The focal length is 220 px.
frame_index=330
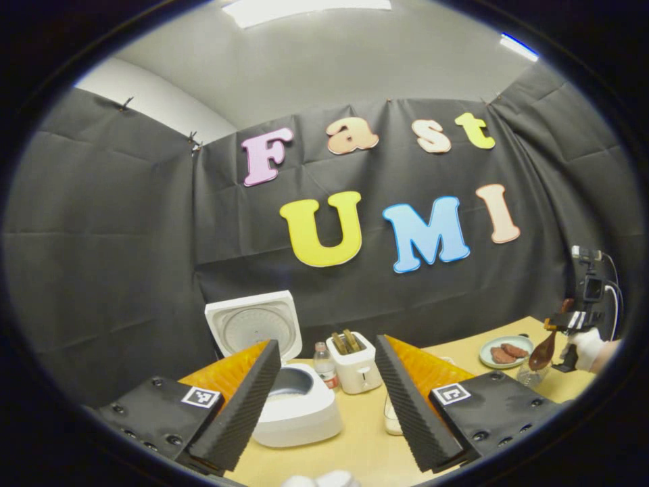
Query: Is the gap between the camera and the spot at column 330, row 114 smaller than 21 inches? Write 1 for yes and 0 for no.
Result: 0
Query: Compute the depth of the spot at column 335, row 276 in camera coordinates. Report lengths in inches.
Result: The distance from the camera to the spot at column 335, row 276 is 38 inches.
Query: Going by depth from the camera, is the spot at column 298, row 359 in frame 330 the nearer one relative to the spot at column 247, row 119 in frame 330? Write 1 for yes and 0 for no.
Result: 1
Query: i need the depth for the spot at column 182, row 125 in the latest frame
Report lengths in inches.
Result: From where the picture was taken, the spot at column 182, row 125 in the latest frame is about 66 inches away.
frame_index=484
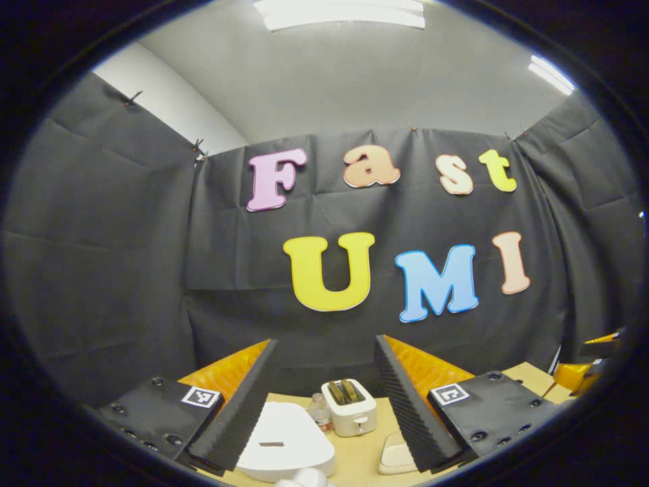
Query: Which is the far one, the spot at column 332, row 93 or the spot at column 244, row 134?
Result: Ranking the spot at column 332, row 93 and the spot at column 244, row 134 by depth, the farther comes out as the spot at column 244, row 134.
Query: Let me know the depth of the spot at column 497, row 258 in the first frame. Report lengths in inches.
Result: The spot at column 497, row 258 in the first frame appears at a camera distance of 32 inches.
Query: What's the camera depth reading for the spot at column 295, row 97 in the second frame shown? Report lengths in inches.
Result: From the lens, the spot at column 295, row 97 in the second frame shown is about 80 inches away.
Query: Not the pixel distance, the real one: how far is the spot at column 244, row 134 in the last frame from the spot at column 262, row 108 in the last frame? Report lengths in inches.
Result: distance from the spot at column 244, row 134 in the last frame to the spot at column 262, row 108 in the last frame is roughly 24 inches
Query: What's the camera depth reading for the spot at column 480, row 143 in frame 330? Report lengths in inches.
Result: The spot at column 480, row 143 in frame 330 has a depth from the camera of 33 inches.
